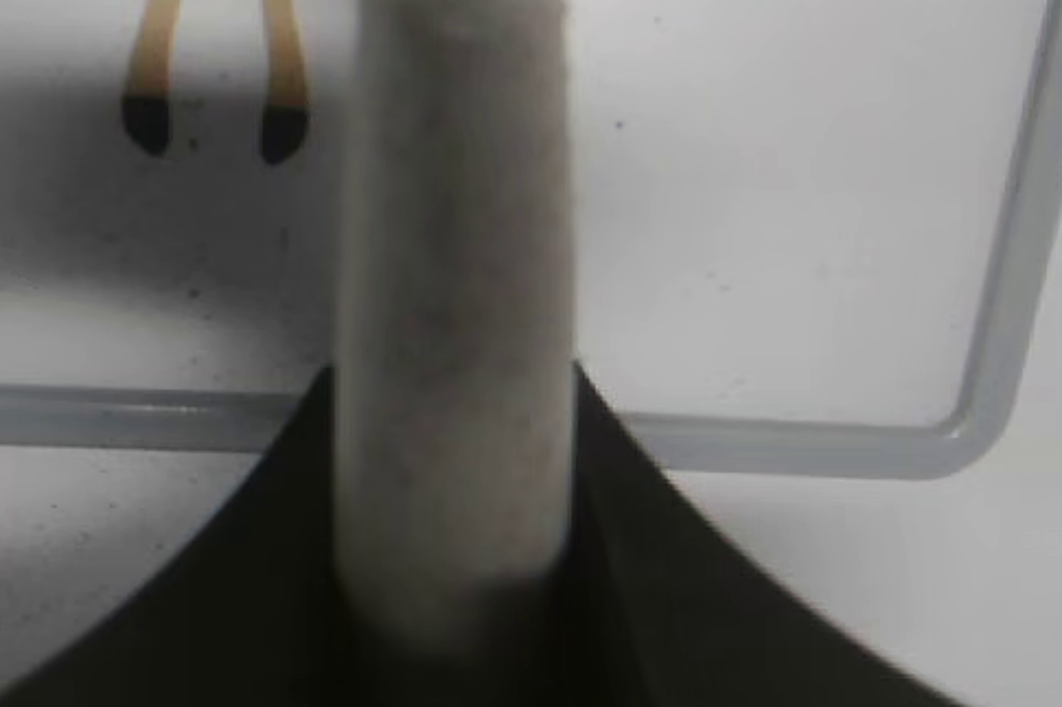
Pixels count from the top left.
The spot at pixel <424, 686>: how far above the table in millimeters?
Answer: It's 64 millimetres up.
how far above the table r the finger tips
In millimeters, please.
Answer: The tips are 21 millimetres up.
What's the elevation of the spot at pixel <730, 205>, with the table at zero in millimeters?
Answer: Its height is 0 millimetres.
